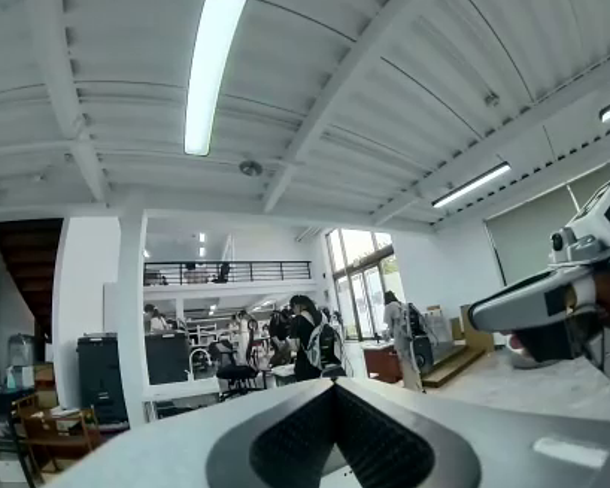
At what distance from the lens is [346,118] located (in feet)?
6.242

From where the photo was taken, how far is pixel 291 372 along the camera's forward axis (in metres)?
2.105

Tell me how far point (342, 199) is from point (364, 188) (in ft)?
1.200

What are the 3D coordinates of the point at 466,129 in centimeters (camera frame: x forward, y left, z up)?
(198.9, -169.6, 130.0)

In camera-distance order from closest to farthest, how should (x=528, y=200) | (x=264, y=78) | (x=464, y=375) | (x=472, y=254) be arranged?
(x=264, y=78) < (x=464, y=375) < (x=528, y=200) < (x=472, y=254)

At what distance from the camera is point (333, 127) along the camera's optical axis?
200.4 cm

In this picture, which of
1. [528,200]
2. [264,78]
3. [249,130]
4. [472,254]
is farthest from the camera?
[472,254]

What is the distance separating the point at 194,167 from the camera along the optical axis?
2228 mm

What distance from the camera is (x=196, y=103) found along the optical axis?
1267 millimetres

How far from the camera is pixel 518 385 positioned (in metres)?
1.620

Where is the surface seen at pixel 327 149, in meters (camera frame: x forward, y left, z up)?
(2.287, -0.221, 0.985)

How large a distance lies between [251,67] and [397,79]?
1.101 m

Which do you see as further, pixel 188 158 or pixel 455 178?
pixel 455 178

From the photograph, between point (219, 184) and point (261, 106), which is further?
point (219, 184)

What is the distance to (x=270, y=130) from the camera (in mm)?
1956

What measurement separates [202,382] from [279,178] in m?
2.272

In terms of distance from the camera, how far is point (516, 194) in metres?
3.080

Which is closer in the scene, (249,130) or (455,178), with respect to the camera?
(249,130)

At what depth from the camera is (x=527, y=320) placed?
0.389 ft

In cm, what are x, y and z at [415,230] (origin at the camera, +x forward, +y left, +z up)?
(430.0, -224.4, 31.1)

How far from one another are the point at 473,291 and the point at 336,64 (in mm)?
4541

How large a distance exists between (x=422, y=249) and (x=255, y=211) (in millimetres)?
3972

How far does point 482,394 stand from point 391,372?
3.834ft
